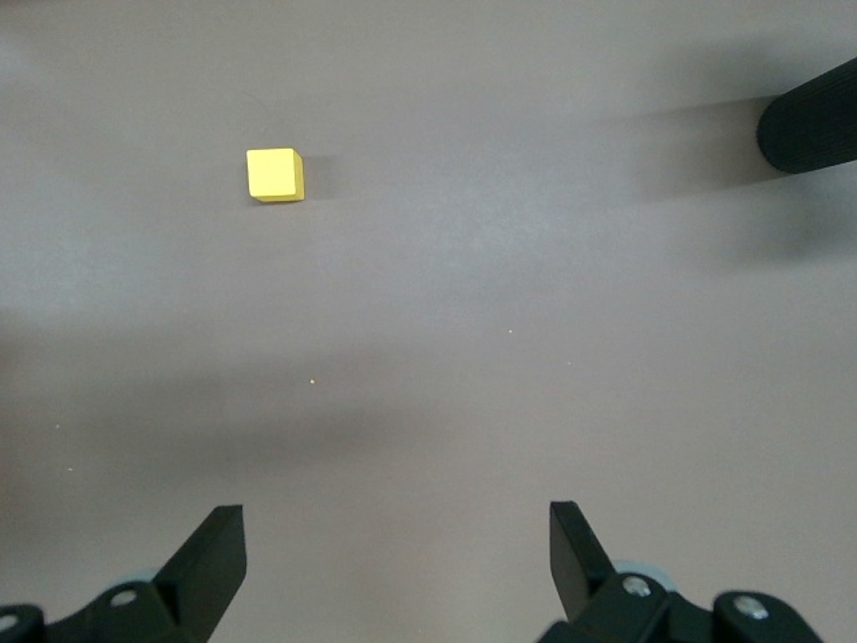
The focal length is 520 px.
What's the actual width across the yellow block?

5.6 cm

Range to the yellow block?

54.9 cm

